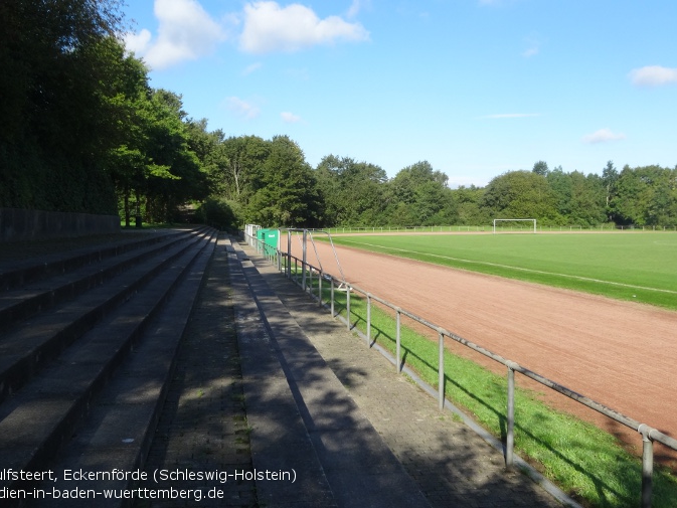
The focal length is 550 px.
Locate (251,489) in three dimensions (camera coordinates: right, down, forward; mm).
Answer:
(-596, 1623, 3794)

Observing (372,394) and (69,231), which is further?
(69,231)

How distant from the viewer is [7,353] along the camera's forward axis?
427cm

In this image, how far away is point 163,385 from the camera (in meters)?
5.15

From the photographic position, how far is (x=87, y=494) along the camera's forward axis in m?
3.07

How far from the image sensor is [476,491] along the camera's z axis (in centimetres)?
412

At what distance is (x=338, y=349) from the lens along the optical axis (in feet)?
28.9

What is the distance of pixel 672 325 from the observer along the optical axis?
12475 millimetres

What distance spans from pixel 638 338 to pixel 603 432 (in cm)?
597

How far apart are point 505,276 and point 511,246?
80.2ft

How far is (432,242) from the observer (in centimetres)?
5266

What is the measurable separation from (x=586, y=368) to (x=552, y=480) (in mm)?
4681

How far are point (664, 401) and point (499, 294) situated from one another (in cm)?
997

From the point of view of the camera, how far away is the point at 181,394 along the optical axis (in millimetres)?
5709

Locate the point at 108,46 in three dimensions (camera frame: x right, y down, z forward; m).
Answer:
(-9.93, -8.93, 23.73)

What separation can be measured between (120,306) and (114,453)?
15.1 ft

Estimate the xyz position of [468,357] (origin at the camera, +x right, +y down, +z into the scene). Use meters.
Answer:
(2.18, 1.74, 9.25)

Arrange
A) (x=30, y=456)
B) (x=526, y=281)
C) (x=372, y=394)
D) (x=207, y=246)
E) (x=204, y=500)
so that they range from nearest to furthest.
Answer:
1. (x=30, y=456)
2. (x=204, y=500)
3. (x=372, y=394)
4. (x=526, y=281)
5. (x=207, y=246)

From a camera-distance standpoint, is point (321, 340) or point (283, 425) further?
point (321, 340)

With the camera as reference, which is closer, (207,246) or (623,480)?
(623,480)

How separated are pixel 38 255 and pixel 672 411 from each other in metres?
9.72

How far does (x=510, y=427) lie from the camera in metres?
4.51

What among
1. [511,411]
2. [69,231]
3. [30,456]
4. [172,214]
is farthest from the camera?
[172,214]
